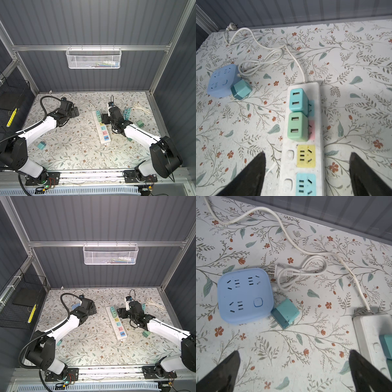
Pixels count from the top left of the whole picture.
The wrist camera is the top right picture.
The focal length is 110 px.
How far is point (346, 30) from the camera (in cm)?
34.1
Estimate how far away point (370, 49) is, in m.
0.291
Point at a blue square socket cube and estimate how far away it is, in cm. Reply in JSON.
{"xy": [222, 80], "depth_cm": 34.2}
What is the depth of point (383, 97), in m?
0.233
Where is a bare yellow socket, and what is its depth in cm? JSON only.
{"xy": [305, 156], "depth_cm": 19.6}
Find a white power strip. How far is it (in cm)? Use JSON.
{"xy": [317, 105], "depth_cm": 23.0}
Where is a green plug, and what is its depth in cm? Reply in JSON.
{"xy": [297, 126], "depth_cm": 17.6}
